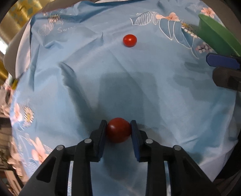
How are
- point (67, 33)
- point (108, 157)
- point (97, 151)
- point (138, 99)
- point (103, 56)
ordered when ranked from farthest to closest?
point (67, 33) → point (103, 56) → point (138, 99) → point (108, 157) → point (97, 151)

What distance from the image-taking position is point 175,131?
109 millimetres

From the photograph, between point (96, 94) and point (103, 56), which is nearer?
point (96, 94)

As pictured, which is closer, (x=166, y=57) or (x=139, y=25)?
(x=166, y=57)

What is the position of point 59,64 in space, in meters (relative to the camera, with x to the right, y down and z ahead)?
(-0.118, -0.066, 0.148)

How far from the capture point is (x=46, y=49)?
235mm

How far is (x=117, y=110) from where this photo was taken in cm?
13.5

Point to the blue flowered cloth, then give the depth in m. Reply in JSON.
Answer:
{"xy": [166, 94], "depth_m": 0.131}

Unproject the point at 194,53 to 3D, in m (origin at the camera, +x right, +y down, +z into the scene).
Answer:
(0.163, -0.098, 0.143)

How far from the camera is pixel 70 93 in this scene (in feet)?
0.404

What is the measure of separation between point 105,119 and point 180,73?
14.5 centimetres

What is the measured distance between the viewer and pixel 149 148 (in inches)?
2.74

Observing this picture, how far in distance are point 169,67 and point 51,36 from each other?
0.429 metres

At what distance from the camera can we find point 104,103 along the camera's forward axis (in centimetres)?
14.2

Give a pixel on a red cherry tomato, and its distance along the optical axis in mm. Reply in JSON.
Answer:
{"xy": [118, 129], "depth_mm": 101}

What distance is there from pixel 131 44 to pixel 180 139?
0.612 ft

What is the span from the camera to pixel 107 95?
0.145m

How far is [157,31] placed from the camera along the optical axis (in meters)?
0.179

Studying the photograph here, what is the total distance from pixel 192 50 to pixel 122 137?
0.224 m
